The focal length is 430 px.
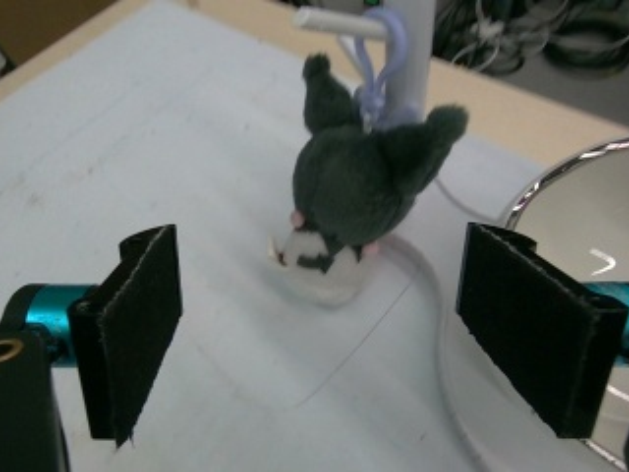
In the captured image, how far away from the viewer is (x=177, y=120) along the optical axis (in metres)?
0.376

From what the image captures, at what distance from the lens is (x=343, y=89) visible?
21.7 cm

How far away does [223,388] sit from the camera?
0.243 meters

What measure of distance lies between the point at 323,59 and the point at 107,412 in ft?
0.648

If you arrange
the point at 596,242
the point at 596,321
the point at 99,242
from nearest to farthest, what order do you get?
the point at 596,321 → the point at 596,242 → the point at 99,242

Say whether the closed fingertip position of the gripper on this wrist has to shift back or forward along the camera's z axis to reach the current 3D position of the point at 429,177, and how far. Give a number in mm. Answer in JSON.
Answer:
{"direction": "forward", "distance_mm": 79}

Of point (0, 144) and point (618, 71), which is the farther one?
point (618, 71)

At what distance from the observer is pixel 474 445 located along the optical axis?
0.677 ft

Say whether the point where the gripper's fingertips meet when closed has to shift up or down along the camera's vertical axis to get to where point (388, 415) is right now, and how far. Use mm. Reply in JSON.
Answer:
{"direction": "down", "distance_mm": 87}

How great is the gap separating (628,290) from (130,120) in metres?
0.399

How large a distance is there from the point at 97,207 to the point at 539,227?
30.8 cm

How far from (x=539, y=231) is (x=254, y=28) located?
1.157ft

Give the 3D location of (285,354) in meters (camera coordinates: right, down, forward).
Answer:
(-0.017, 0.070, 0.250)

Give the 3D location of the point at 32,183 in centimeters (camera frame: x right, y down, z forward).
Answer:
(-25.4, -4.7, 36.1)

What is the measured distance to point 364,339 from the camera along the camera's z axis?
250mm

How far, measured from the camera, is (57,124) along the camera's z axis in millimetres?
402

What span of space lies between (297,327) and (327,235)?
68 millimetres

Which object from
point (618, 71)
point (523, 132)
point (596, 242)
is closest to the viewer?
point (596, 242)

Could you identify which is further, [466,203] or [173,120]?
[173,120]

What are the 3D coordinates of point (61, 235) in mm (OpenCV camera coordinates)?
(-202, -1, 323)

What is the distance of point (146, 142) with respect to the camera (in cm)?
36.7

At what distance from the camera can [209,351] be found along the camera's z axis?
256 mm

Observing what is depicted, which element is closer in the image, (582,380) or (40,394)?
(40,394)

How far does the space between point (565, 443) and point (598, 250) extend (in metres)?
0.091

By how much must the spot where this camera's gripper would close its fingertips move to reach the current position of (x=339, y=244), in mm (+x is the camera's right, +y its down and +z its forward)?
(14, -2, 112)

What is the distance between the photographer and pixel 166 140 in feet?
1.195

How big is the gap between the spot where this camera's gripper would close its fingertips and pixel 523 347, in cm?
5.2
